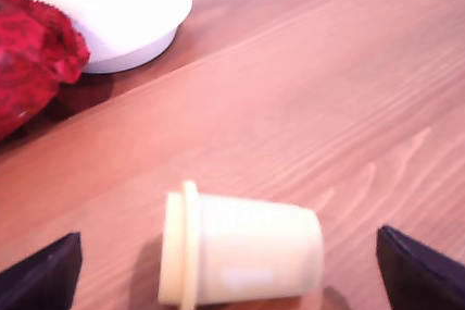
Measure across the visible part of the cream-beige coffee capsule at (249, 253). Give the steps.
Real span ≈ 4.6 cm
Edge pixels: (160, 247), (323, 258)
Span in the image = √((323 - 160)² + (258 - 247)²) = 163 px
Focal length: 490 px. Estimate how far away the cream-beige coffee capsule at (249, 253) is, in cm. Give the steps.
Depth = focal length × real span / span in the image = 490 × 4.6 / 163 = 13.8 cm
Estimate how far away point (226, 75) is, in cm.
22.2
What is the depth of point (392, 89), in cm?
20.9
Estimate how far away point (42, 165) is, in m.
0.190
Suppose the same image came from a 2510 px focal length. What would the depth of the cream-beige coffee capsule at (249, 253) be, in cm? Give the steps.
Depth = focal length × real span / span in the image = 2510 × 4.6 / 163 = 70.8 cm
